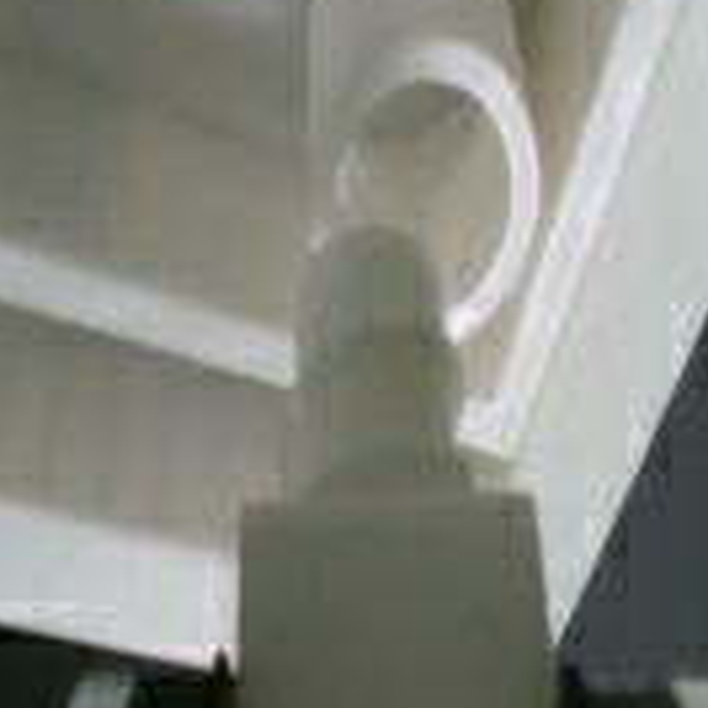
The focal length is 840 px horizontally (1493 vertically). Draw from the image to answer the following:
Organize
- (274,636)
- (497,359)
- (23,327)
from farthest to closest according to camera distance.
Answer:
(23,327)
(497,359)
(274,636)

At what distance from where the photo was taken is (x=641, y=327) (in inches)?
5.12

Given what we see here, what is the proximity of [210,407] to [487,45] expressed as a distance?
0.239 feet

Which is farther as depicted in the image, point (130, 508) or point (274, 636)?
point (130, 508)

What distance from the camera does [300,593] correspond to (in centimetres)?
7.8

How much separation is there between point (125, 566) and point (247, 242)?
0.04 meters

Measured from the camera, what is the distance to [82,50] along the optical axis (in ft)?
0.45

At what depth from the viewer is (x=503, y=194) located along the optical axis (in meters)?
0.12

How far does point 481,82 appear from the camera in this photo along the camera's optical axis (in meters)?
0.11

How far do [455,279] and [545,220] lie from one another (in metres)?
0.01

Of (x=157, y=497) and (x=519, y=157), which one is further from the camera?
(x=157, y=497)

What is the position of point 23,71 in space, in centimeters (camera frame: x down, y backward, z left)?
(-2.6, -13.6, 5.4)

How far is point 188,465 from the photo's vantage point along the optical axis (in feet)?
0.51

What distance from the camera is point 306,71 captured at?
0.14m

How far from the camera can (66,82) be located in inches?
5.41

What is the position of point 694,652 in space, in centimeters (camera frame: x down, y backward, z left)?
(4.3, -21.8, -8.7)

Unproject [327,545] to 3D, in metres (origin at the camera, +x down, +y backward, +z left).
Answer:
(0.010, -0.078, 0.002)

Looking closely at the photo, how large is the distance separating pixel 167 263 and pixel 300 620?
0.06m

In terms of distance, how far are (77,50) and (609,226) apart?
0.09 metres

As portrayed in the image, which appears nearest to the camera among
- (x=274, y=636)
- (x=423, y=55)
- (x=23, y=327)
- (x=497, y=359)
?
(x=274, y=636)

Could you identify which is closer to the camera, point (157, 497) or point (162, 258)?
point (162, 258)

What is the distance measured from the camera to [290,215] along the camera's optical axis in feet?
0.46

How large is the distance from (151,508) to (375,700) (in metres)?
0.08
